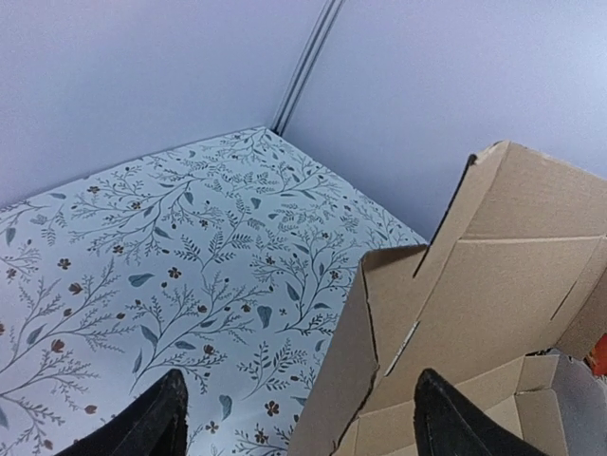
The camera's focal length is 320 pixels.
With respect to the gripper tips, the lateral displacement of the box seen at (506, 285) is 5.7 inches to the right.
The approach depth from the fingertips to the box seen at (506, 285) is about 3.7 inches.
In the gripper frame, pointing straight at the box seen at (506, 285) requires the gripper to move down.
